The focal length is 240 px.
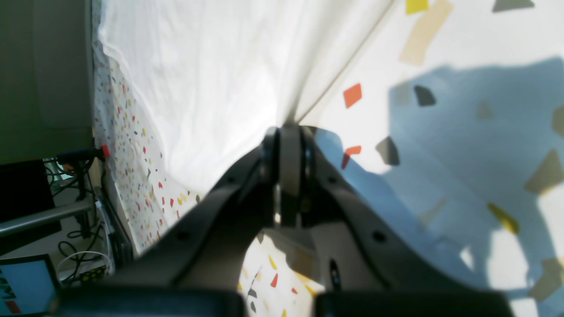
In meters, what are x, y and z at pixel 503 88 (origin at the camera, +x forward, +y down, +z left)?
(0.071, -0.022, -0.066)

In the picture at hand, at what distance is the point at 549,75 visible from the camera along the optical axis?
2.54 inches

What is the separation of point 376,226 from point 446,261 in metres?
0.049

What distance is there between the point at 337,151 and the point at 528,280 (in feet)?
0.265

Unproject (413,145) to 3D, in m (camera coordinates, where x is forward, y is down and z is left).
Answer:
(0.092, -0.006, -0.049)

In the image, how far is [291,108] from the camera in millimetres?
125

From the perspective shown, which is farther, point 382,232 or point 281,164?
point 281,164

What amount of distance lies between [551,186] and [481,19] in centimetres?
5.4

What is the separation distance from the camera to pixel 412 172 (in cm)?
9.5

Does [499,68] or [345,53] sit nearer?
[499,68]

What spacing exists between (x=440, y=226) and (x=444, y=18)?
7.4 cm

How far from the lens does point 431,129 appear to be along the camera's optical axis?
87mm

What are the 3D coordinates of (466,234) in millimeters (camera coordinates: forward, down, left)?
(86, 27, -66)

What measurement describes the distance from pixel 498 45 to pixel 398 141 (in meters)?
0.042

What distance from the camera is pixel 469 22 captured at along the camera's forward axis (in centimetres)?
7.4

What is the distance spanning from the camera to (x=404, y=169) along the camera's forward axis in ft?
0.319

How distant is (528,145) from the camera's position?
0.070 meters

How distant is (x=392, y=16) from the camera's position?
3.47 inches

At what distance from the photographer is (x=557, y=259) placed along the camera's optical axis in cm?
7.1
